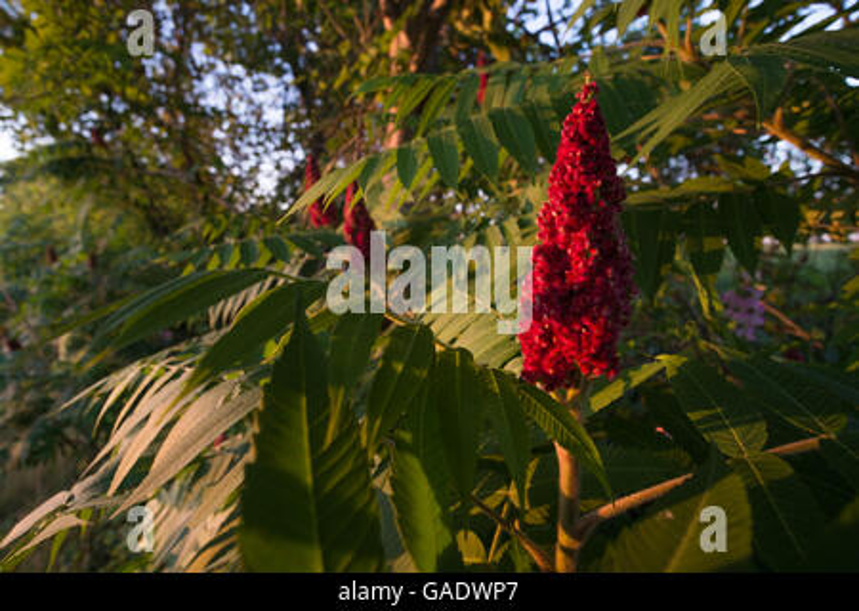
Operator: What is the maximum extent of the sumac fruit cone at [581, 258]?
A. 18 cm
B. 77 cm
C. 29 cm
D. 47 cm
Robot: A
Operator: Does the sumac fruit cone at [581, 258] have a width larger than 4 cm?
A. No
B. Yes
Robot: B
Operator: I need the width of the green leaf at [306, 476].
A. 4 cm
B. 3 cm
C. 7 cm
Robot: A
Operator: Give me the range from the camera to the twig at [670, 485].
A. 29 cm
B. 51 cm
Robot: A
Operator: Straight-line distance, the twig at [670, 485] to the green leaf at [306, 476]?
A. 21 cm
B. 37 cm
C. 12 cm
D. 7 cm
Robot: A
